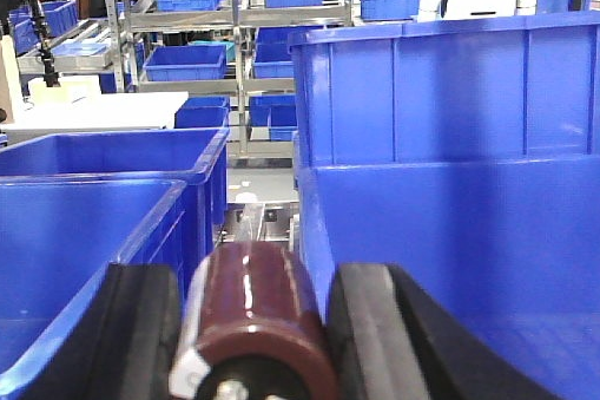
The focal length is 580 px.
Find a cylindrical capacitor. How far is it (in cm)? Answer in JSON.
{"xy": [255, 296], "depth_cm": 10.5}
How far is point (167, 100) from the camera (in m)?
2.007
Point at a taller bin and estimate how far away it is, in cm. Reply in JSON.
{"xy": [453, 83], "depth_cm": 59.4}
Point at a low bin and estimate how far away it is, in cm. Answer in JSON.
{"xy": [28, 236], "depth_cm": 64.0}
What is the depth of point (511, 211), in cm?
57.6
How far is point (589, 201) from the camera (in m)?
0.567
